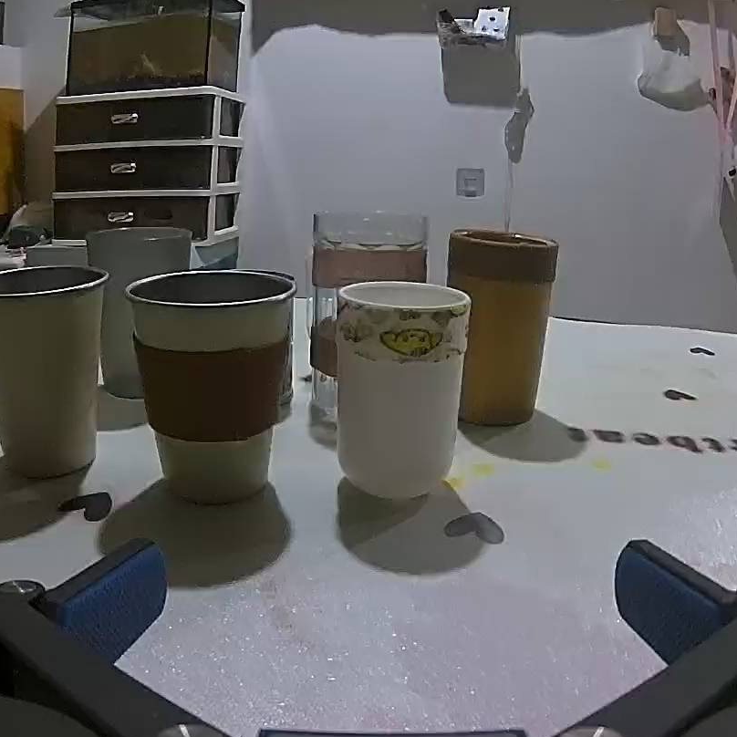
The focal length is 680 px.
From the image, estimate how long the white cup at (x=399, y=332) really is.
A: 222 mm
B: 58 mm
C: 433 mm
D: 113 mm

D

How wide is the white cup at (x=399, y=332) from the gripper's point of view?
A: 13 mm
B: 21 mm
C: 36 mm
D: 59 mm

D

Distance of the tan tall cup at (x=506, y=270) relative to the white cup at (x=399, y=332)?
A: 51 mm
B: 31 mm
C: 136 mm
D: 83 mm

C

what is distance of the grey cup at (x=130, y=254) to the camera
A: 747 mm
B: 433 mm

B

